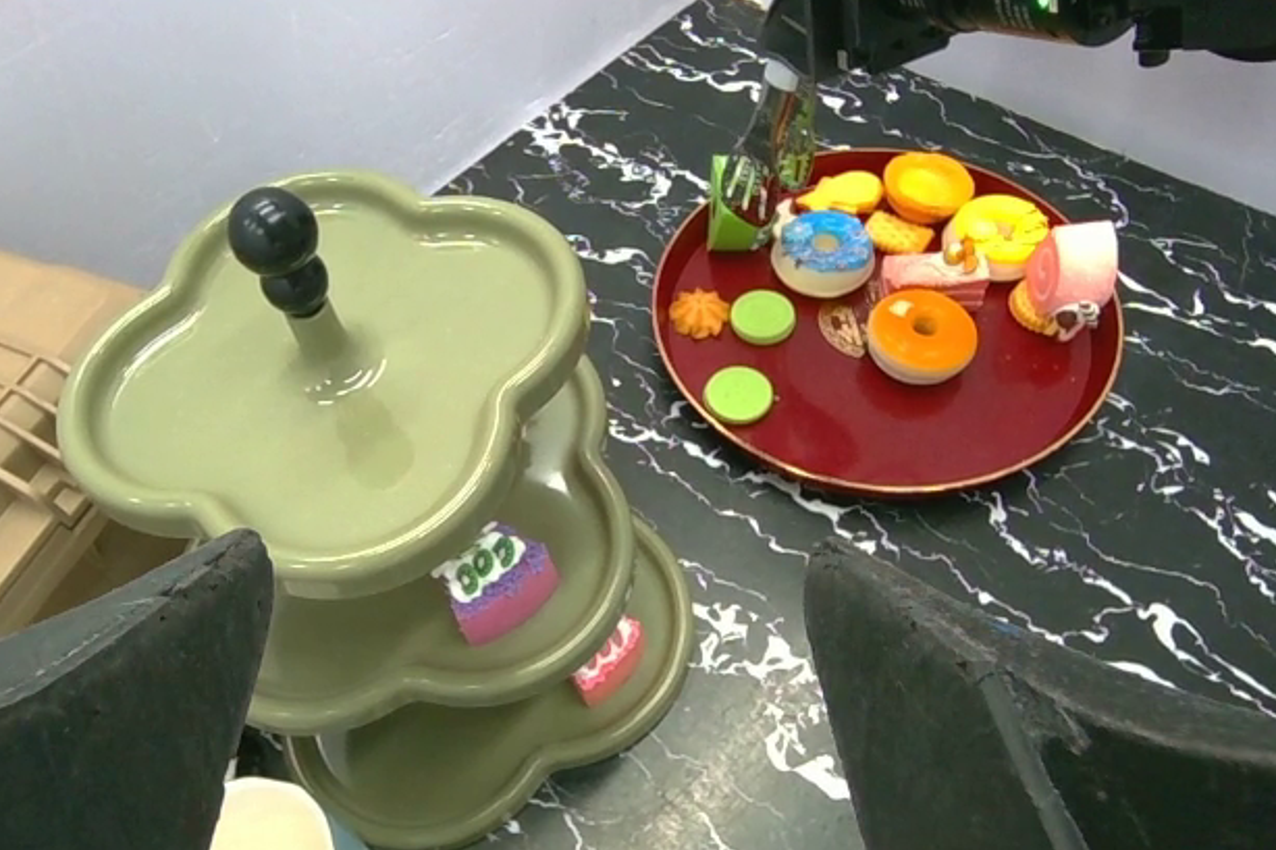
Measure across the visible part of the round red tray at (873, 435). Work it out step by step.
Actual span ~ 28.0 cm
Opposite edges: (653, 321), (1085, 421)
Apparent span = sqrt((1085 - 653)**2 + (421 - 321)**2) = 443 px
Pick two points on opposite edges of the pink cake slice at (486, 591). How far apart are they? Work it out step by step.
Actual span ~ 4.7 cm
Opposite edges: (455, 618), (540, 545)
Apparent span = sqrt((540 - 455)**2 + (618 - 545)**2) = 112 px
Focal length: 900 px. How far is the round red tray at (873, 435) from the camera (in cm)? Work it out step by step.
Distance = focal length * actual span / apparent span = 900 * 28.0 / 443 = 56.9 cm
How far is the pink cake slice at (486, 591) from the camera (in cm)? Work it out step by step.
Distance = focal length * actual span / apparent span = 900 * 4.7 / 112 = 37.8 cm
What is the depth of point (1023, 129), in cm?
71.1
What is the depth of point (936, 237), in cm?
64.7
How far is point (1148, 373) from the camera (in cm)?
57.5
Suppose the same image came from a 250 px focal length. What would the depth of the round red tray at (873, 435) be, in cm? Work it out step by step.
Distance = focal length * actual span / apparent span = 250 * 28.0 / 443 = 15.8 cm
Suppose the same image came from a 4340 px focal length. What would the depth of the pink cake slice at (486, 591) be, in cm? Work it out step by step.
Distance = focal length * actual span / apparent span = 4340 * 4.7 / 112 = 182.1 cm
